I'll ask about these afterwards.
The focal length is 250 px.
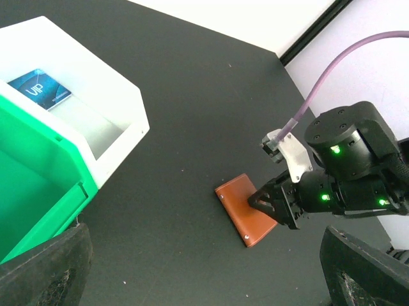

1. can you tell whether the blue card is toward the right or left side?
Left.
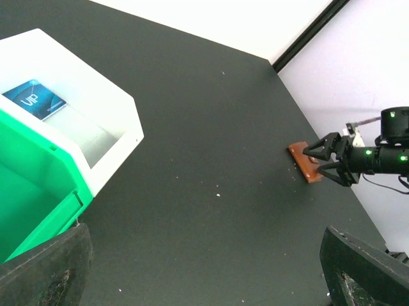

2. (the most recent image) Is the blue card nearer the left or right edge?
Left.
